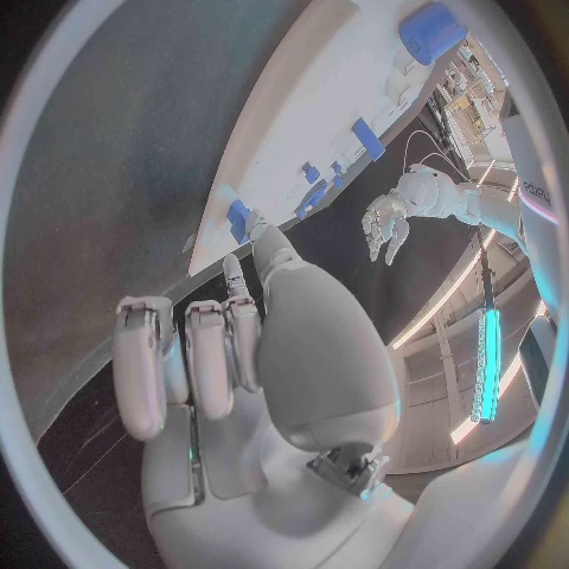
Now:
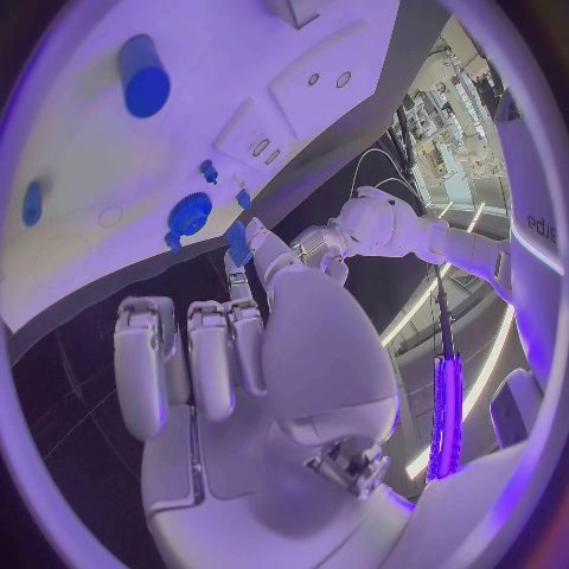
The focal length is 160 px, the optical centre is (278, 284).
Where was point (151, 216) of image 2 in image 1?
[300, 192]
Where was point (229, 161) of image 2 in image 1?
[341, 159]
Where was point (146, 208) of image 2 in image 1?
[303, 187]
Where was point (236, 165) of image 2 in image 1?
[342, 160]
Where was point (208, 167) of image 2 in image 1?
[336, 164]
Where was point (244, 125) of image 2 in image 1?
[357, 141]
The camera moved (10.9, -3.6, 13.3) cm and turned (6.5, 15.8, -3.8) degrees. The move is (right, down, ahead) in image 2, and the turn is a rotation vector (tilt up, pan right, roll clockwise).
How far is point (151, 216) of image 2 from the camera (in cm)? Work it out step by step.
In image 1: (300, 192)
Lens distortion: too large to triangulate
Estimated depth: about 13.4 cm
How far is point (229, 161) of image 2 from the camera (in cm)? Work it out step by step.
In image 1: (341, 159)
Lens distortion: too large to triangulate
Estimated depth: about 16.0 cm
